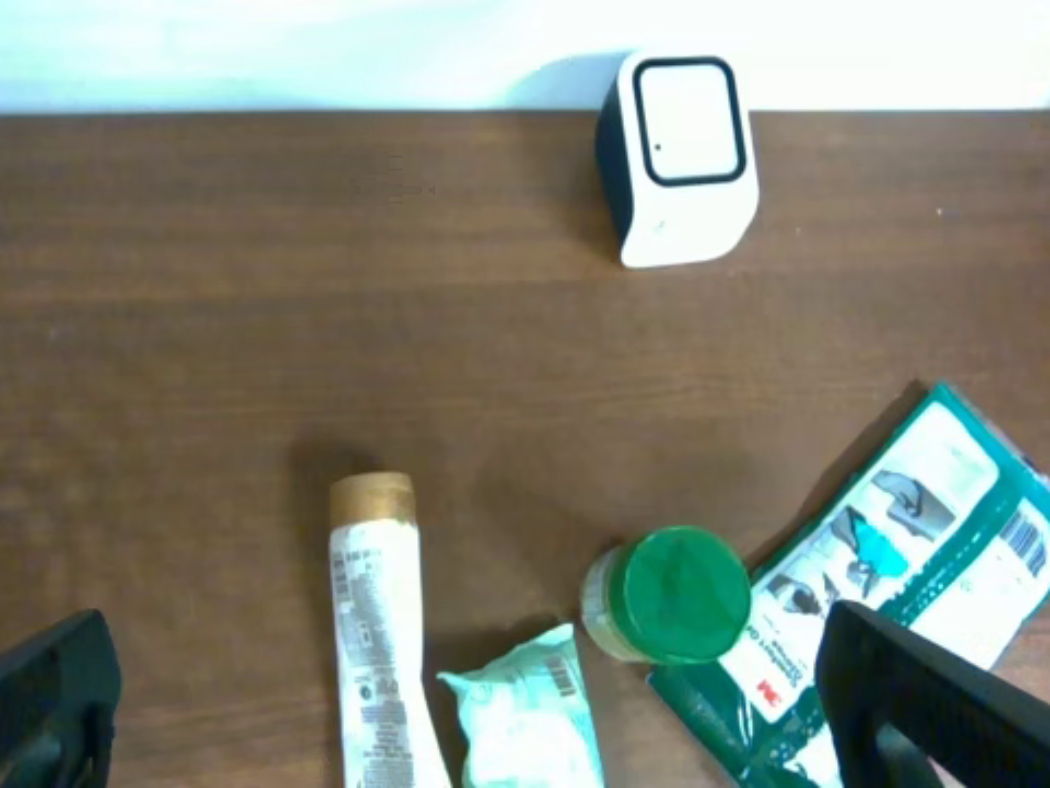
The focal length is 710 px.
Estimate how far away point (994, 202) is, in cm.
58.1
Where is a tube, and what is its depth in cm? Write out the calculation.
Pixel: (375, 543)
Edges: (336, 635), (422, 629)
Apparent size = sqrt((422 - 336)^2 + (635 - 629)^2) = 86 px
Actual size ≈ 4.6 cm
Distance = focal length * actual size / apparent size = 710 * 4.6 / 86 = 38.0 cm
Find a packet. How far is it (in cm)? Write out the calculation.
Pixel: (521, 699)
Edges: (465, 730), (587, 704)
Apparent size = sqrt((587 - 465)^2 + (730 - 704)^2) = 125 px
Actual size ≈ 6.6 cm
Distance = focal length * actual size / apparent size = 710 * 6.6 / 125 = 37.5 cm
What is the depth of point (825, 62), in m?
0.538
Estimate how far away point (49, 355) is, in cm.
43.6
